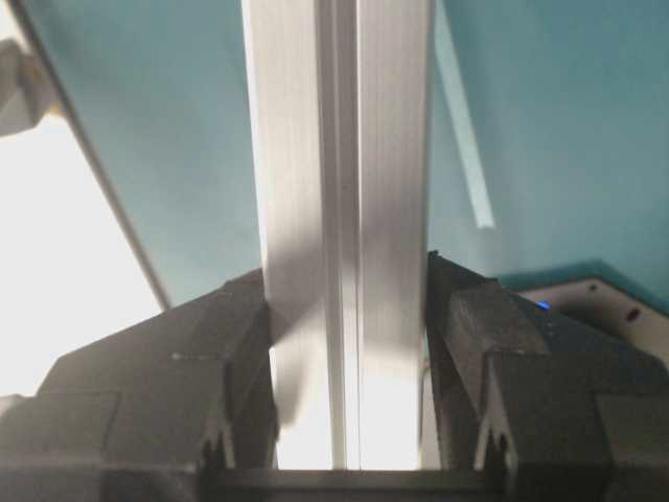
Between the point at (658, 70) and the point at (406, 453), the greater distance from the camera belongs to the point at (658, 70).
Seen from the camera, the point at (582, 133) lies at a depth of 46.5cm.
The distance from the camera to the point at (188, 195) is 53.7cm.
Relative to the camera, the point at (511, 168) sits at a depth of 47.8cm.
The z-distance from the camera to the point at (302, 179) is 11.7cm.
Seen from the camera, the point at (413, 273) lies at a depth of 12.4cm.
